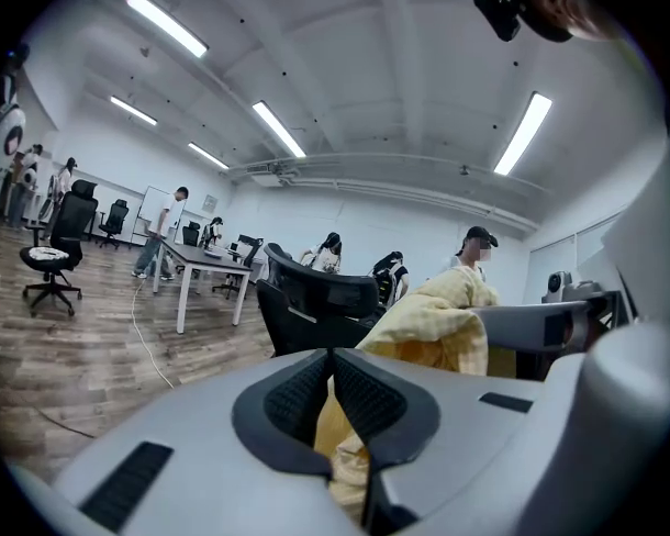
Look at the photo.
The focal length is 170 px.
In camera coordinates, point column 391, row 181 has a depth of 305 centimetres.
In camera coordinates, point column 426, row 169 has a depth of 276 centimetres.
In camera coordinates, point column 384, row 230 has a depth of 316 centimetres.
